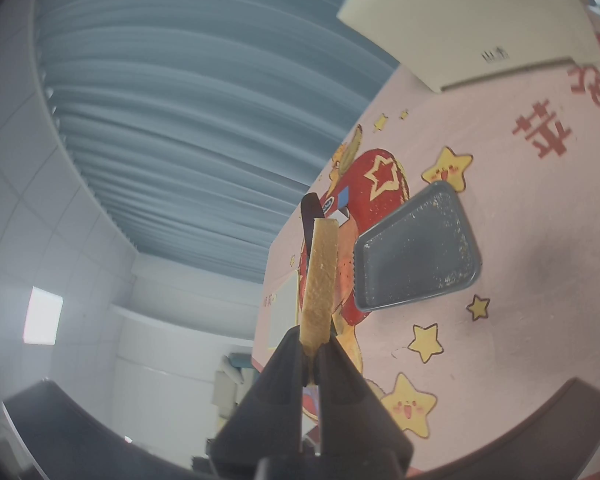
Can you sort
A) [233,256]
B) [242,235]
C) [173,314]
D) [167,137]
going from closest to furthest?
[167,137], [242,235], [233,256], [173,314]

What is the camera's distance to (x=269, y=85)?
0.716m

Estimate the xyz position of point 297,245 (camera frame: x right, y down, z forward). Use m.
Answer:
(-0.007, 0.016, 0.582)

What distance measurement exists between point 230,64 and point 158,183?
3.962 ft

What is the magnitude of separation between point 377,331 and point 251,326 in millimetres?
3932

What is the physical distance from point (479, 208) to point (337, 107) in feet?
2.946

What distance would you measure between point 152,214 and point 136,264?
2.142 metres

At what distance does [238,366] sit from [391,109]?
12.261 ft

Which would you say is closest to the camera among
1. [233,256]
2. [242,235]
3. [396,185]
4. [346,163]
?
[396,185]

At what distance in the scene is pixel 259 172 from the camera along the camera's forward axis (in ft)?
3.925

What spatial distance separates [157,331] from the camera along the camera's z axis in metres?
2.838

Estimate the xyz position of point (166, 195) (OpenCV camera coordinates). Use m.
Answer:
(-1.232, -0.391, 1.535)

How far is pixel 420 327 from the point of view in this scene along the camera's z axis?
15.2 cm

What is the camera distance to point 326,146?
39.80 inches

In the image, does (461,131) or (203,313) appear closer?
(461,131)

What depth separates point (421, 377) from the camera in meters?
0.133

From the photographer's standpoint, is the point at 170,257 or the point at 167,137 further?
the point at 170,257

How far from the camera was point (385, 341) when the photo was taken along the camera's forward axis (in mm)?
187

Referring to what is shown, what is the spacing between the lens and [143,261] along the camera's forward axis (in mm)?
3180

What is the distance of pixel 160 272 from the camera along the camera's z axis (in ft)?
10.712

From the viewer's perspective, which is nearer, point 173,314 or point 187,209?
point 187,209

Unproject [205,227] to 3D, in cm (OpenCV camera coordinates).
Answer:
(-104.5, -12.8, 200.9)

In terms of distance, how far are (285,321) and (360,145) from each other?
46.6 cm
